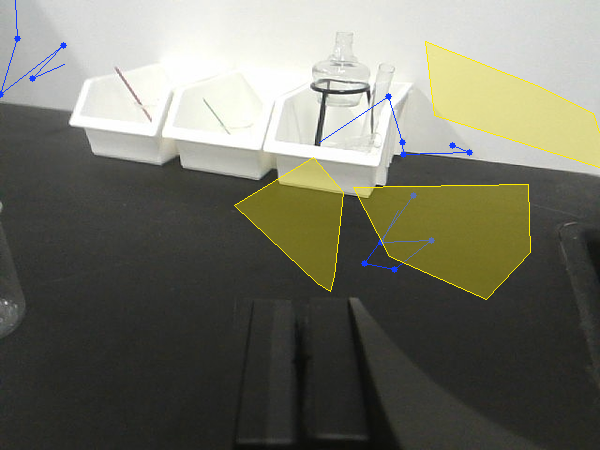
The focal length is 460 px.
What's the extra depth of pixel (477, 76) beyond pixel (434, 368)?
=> approx. 345 mm
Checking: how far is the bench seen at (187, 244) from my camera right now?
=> approx. 496 mm
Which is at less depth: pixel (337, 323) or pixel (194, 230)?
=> pixel (337, 323)
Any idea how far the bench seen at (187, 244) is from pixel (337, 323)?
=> approx. 415 mm
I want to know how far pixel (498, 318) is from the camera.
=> approx. 394 mm
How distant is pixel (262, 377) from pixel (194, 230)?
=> approx. 455 mm
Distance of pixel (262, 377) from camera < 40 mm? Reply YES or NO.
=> NO
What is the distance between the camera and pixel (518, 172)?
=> approx. 696 mm
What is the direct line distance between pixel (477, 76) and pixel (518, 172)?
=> approx. 155 mm
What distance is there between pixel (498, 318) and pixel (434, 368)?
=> approx. 91 mm
